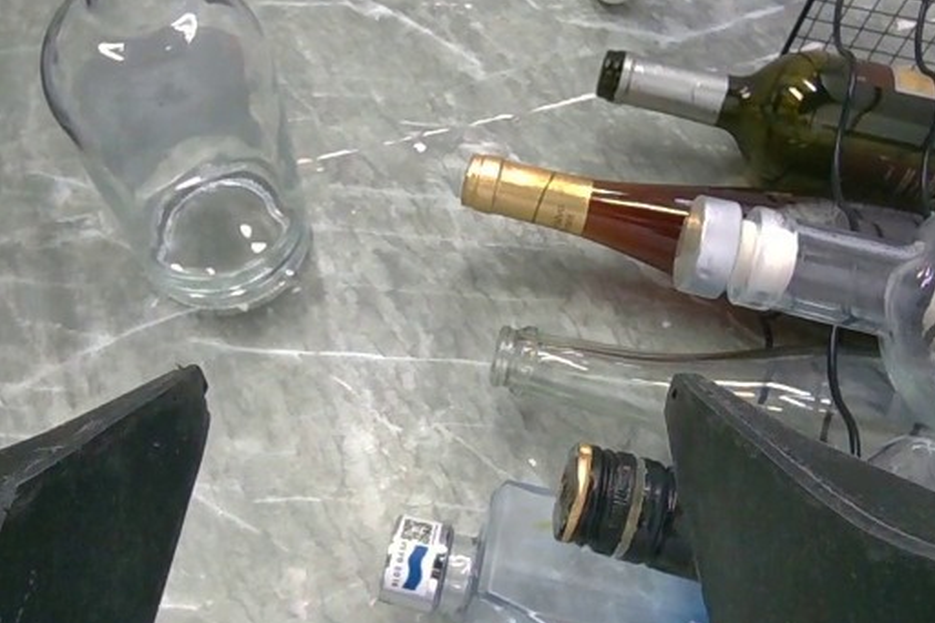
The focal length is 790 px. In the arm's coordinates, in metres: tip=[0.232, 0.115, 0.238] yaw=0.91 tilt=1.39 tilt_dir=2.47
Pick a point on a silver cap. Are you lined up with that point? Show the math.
Silver cap: pixel (423, 536)
Where the gripper would land, going straight down: (427, 565)
Gap right in the picture ≈ -0.002 m
Gap up in the picture ≈ 0.010 m
Picture right, in the arm's axes = (cos(yaw), sin(yaw)) = (cos(0.91), sin(0.91)) = (0.614, 0.790)
Picture up, in the arm's axes = (-sin(yaw), cos(yaw)) = (-0.790, 0.614)
Move = gap right * picture right + gap up * picture up = -0.002 * (0.614, 0.790) + 0.010 * (-0.790, 0.614) = (-0.009, 0.005) m
Target = tip + move = (0.232, 0.115) + (-0.009, 0.005) = (0.223, 0.120) m
Distance to move = sqrt((-0.009)^2 + 0.005^2) = 0.010 m
Lined up (within 0.02 m)? 0.010 < 0.02, so yes
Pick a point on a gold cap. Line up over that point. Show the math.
Gold cap: pixel (514, 190)
Where the gripper would land, going straight down: (427, 565)
Gap right in the picture ≈ 0.037 m
Gap up in the picture ≈ 0.180 m
Picture right, in the arm's axes = (cos(yaw), sin(yaw)) = (cos(0.91), sin(0.91)) = (0.614, 0.790)
Picture up, in the arm's axes = (-sin(yaw), cos(yaw)) = (-0.790, 0.614)
Move = gap right * picture right + gap up * picture up = 0.037 * (0.614, 0.790) + 0.180 * (-0.790, 0.614) = (-0.119, 0.140) m
Target = tip + move = (0.232, 0.115) + (-0.119, 0.140) = (0.113, 0.255) m
Distance to move = sqrt((-0.119)^2 + 0.140^2) = 0.184 m
Lined up before moving (within 0.02 m)? 0.184 >= 0.02, so no
